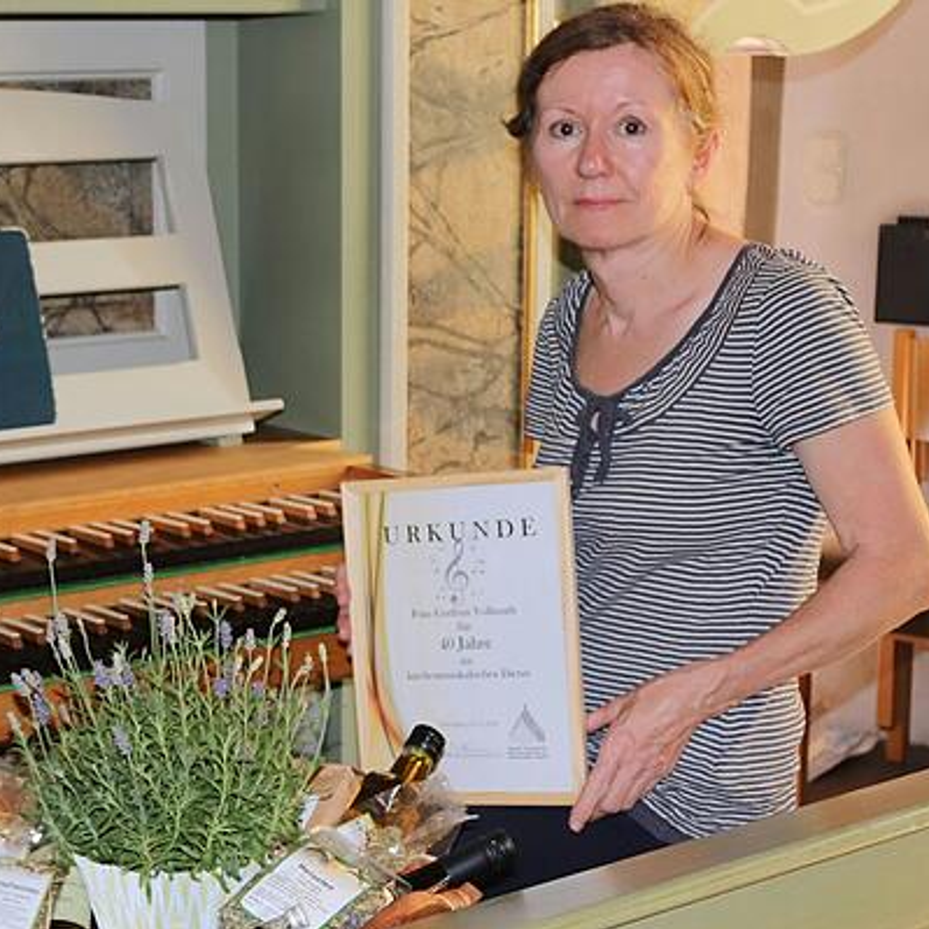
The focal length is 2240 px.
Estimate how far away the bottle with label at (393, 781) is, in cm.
188.6
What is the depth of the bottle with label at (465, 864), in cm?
170.9
